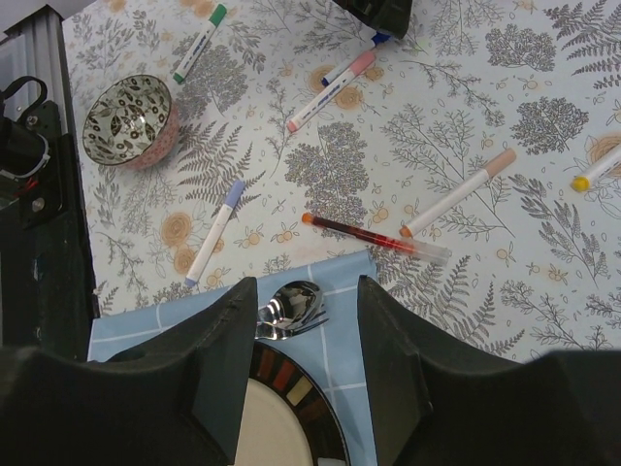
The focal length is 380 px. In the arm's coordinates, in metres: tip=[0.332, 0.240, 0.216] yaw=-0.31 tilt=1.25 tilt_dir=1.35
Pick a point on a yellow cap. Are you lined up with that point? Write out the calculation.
Yellow cap: at (580, 183)
Spot straight below the gripper: (372, 339)
Offset right in the image: about 0.181 m
Offset up in the image: about 0.118 m
Image right, in the arm's axes = (cos(yaw), sin(yaw)) = (cos(-0.31), sin(-0.31)) = (0.952, -0.305)
Image up, in the arm's axes = (-sin(yaw), cos(yaw)) = (0.305, 0.952)
Move = offset right * image right + offset up * image up = 0.181 * (0.952, -0.305) + 0.118 * (0.305, 0.952) = (0.208, 0.057) m
Target = tip + move = (0.332, 0.240) + (0.208, 0.057) = (0.540, 0.297) m
Length of the move = sqrt(0.208^2 + 0.057^2) = 0.216 m
Lined up (within 0.02 m)? 0.216 >= 0.02, so no
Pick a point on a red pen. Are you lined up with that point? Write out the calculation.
Red pen: at (437, 254)
Spot straight below the gripper: (372, 339)
Offset right in the image: about 0.061 m
Offset up in the image: about 0.069 m
Image right, in the arm's axes = (cos(yaw), sin(yaw)) = (cos(-0.31), sin(-0.31)) = (0.952, -0.305)
Image up, in the arm's axes = (-sin(yaw), cos(yaw)) = (0.305, 0.952)
Move = offset right * image right + offset up * image up = 0.061 * (0.952, -0.305) + 0.069 * (0.305, 0.952) = (0.079, 0.047) m
Target = tip + move = (0.332, 0.240) + (0.079, 0.047) = (0.411, 0.287) m
Length of the move = sqrt(0.079^2 + 0.047^2) = 0.092 m
Lined up (within 0.02 m)? 0.092 >= 0.02, so no
